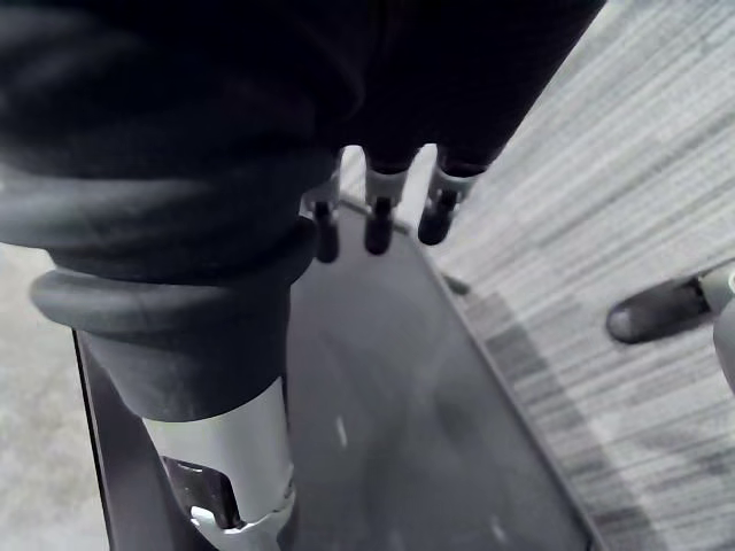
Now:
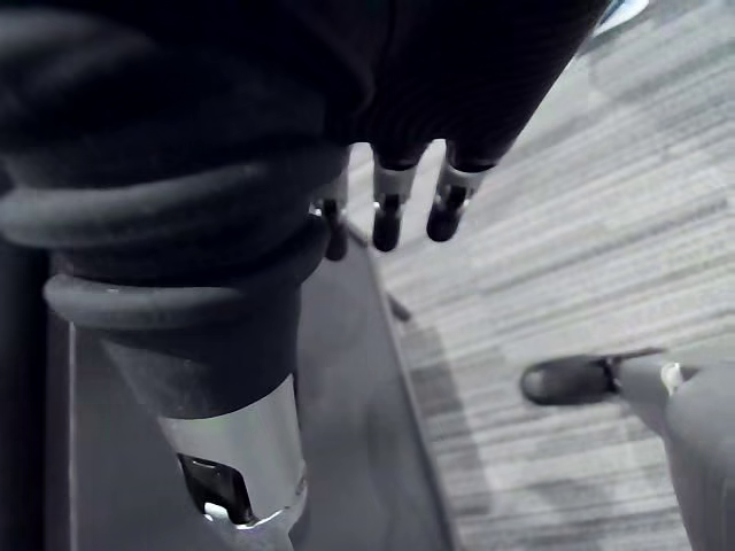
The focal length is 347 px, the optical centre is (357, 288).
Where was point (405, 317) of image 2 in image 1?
[464, 290]
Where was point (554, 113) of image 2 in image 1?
hidden
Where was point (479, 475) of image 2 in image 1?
[584, 431]
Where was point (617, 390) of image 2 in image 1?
[711, 310]
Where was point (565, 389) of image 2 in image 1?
[658, 321]
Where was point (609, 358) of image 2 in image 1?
[699, 276]
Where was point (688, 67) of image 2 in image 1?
out of view
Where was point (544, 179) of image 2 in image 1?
[577, 111]
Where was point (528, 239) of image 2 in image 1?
[575, 177]
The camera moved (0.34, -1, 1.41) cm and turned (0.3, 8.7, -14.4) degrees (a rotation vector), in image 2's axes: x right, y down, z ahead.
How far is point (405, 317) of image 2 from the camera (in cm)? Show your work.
In image 1: (464, 290)
Lens distortion: small
Without the rotation = (464, 290) rotated by (-0.3, -8.7, 14.4) degrees = (405, 311)
Shift in y = 311 - 317 = -6 px, too small to triangulate
Depth ~ 66.1 cm
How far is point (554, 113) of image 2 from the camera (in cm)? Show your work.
In image 1: hidden, so can't triangulate
Depth ~ 61.5 cm
